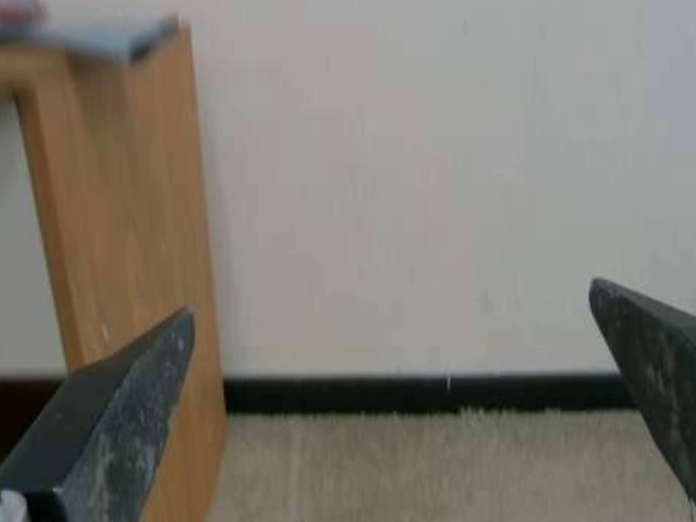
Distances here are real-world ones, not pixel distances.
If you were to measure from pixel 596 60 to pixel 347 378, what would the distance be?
47.2 centimetres

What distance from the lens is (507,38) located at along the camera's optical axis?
602 millimetres

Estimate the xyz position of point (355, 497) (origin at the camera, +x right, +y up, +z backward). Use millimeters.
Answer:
(11, -234, -651)

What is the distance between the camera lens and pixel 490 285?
27.63 inches

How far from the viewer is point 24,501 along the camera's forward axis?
0.070m

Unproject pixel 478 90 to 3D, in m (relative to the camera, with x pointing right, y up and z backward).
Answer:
(0.167, 0.163, -0.621)

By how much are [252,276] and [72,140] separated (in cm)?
38.2

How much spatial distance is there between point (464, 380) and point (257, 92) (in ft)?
1.432

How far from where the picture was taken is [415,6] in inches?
23.33

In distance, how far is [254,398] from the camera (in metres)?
0.761

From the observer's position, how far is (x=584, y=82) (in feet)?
2.023

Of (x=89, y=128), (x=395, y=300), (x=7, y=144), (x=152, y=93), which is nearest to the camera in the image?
(x=7, y=144)

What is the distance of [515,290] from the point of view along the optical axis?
0.704 metres

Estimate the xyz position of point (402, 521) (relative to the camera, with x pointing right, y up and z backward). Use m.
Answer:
(0.071, -0.248, -0.622)

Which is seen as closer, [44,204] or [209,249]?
[44,204]

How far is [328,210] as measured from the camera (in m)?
0.670

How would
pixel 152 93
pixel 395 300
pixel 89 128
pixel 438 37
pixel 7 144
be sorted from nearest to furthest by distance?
1. pixel 7 144
2. pixel 89 128
3. pixel 152 93
4. pixel 438 37
5. pixel 395 300

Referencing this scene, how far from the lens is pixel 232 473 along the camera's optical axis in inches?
26.84

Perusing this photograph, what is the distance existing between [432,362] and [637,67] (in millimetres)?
403

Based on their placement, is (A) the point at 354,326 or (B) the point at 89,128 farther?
(A) the point at 354,326

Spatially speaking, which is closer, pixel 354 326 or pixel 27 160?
pixel 27 160

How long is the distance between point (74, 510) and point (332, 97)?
0.583 m

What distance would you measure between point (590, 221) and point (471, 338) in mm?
207
